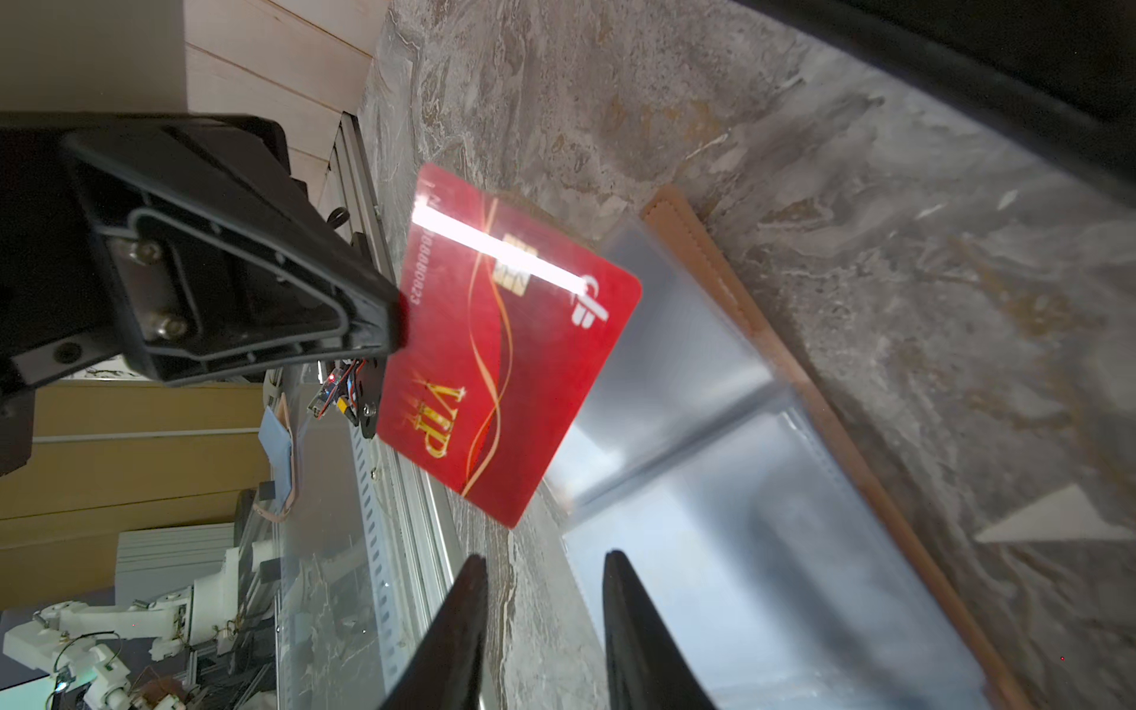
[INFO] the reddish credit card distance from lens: 0.091 m
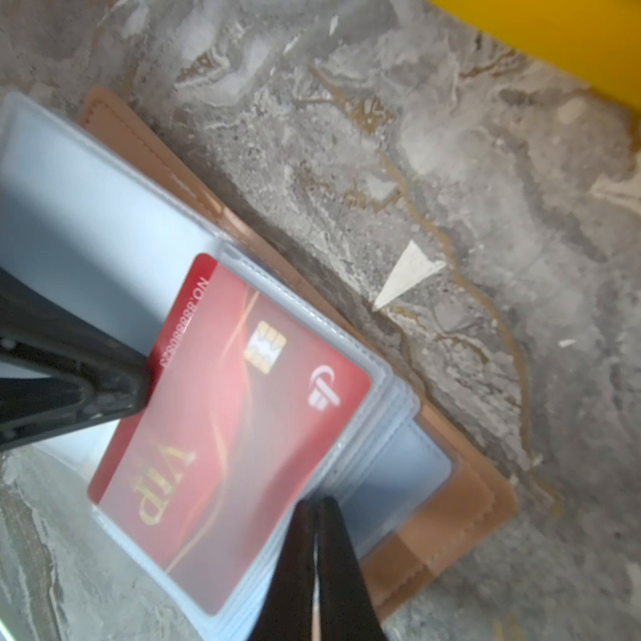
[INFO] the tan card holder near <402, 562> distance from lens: 0.096 m
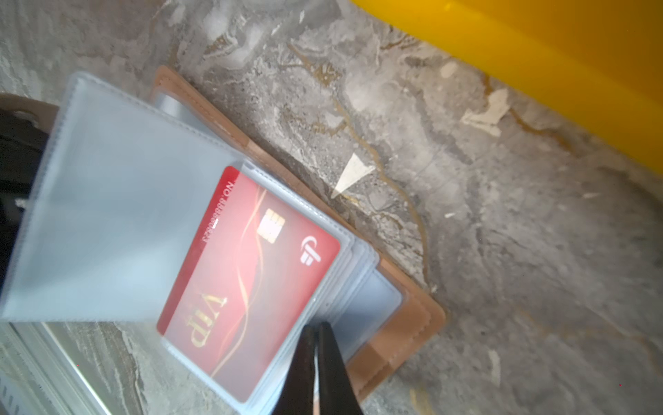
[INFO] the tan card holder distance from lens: 0.090 m
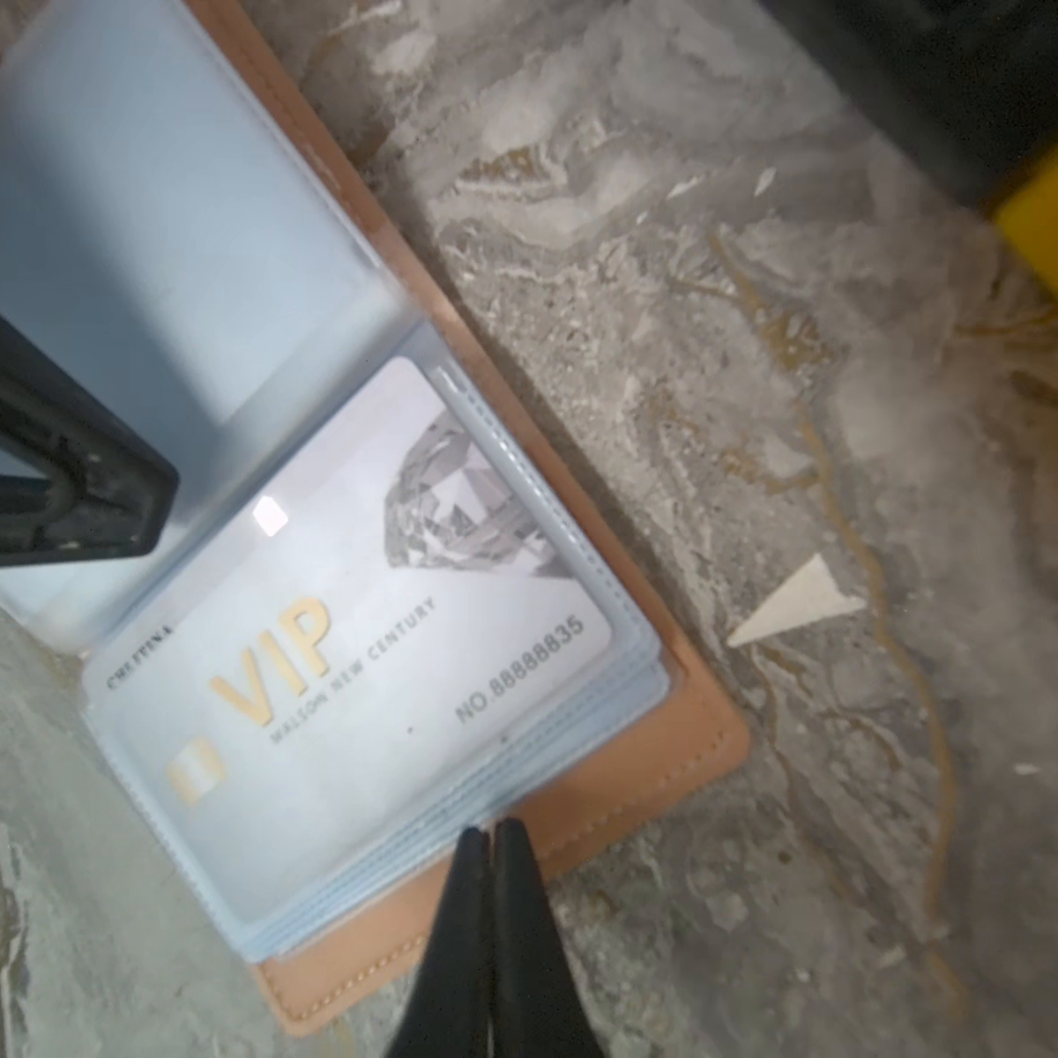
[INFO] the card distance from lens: 0.100 m
